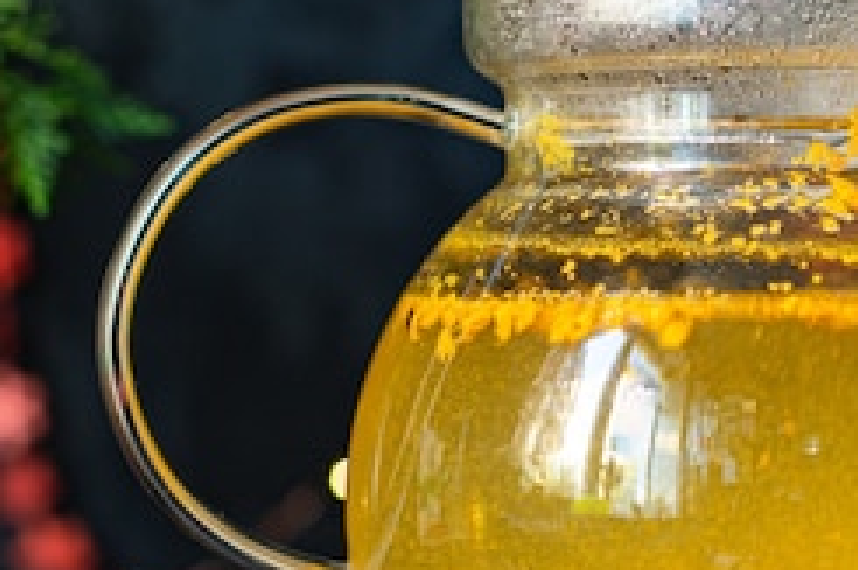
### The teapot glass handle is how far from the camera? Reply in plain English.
Looks like 828 millimeters.

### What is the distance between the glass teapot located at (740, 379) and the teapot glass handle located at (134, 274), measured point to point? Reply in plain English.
They're about 117 millimeters apart.

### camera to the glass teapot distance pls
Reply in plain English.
Depth: 784 millimeters.

